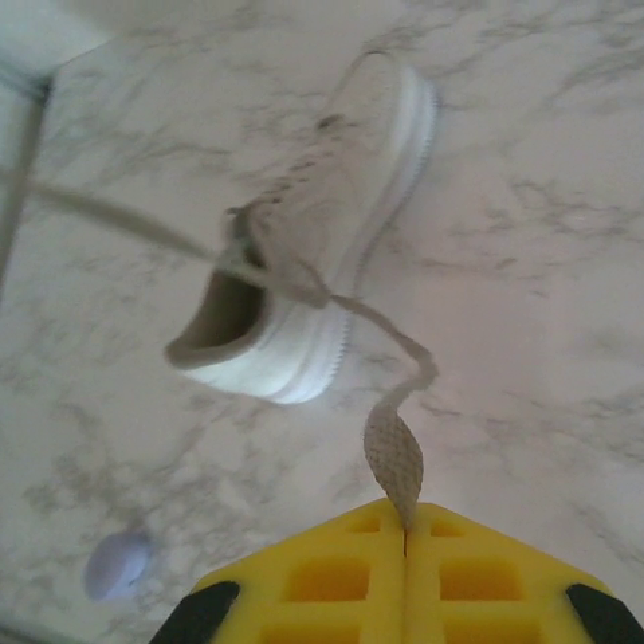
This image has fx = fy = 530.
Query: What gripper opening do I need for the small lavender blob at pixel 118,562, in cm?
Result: 4.7 cm.
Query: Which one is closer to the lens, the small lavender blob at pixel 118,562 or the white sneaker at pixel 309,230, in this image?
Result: The white sneaker.
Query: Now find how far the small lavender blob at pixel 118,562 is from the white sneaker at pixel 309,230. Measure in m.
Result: 0.323 m.
